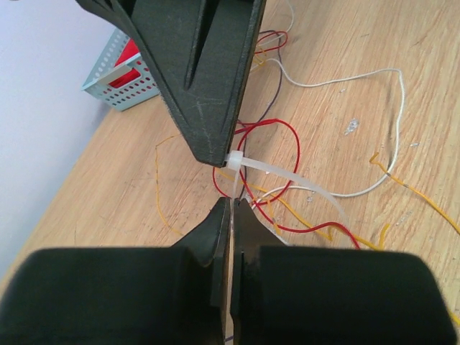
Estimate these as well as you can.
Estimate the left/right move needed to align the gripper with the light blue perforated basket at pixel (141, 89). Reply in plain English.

For the light blue perforated basket at pixel (141, 89): 152 mm left.

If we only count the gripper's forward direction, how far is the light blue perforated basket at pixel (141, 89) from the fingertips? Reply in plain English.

Still 350 mm.

